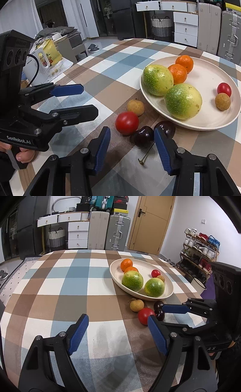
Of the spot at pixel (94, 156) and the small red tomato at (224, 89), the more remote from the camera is the small red tomato at (224, 89).
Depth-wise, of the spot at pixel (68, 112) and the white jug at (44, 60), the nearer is the spot at pixel (68, 112).
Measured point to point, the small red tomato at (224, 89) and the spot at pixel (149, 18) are 78.5 in apart.
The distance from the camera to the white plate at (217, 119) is 4.6 in.
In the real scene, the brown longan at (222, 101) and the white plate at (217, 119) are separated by 1.2 in, point to point.
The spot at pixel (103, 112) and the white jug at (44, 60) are 28.1 in apart.
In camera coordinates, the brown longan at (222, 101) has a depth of 4.5 in.
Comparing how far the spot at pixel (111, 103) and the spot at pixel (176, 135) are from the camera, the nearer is the spot at pixel (176, 135).
